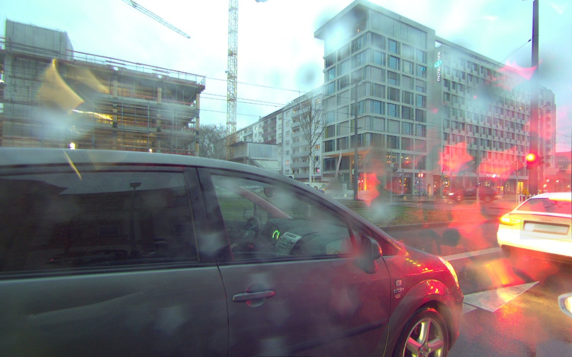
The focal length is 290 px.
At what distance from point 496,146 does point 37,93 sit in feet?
304

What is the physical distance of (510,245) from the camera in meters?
5.40

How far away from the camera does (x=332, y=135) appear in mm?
63663

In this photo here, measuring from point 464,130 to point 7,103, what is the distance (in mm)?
81162

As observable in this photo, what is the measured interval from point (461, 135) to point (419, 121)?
502 inches

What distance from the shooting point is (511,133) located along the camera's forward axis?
78996 mm

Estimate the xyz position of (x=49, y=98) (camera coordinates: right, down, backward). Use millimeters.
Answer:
(-29043, -9669, -35647)

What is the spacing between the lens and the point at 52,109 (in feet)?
117

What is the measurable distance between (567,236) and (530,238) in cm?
49

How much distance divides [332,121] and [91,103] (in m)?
44.0

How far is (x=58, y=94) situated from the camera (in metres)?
36.0

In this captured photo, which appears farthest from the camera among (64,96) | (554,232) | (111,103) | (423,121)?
(423,121)

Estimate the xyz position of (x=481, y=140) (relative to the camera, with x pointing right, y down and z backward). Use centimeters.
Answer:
(4711, -946, -7144)

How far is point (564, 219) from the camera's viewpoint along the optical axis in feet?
16.1

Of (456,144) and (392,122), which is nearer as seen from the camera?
(392,122)

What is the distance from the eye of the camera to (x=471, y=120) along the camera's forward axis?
2714 inches

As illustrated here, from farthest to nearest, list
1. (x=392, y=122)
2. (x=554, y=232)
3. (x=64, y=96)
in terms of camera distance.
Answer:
(x=392, y=122) > (x=64, y=96) > (x=554, y=232)

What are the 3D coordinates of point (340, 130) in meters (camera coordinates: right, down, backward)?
(10.98, -10.13, -61.66)

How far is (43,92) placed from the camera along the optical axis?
35.5 metres

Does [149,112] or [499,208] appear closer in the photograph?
[499,208]

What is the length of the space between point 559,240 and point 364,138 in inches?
2067

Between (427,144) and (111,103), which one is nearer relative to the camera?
(111,103)

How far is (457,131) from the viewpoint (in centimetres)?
6631
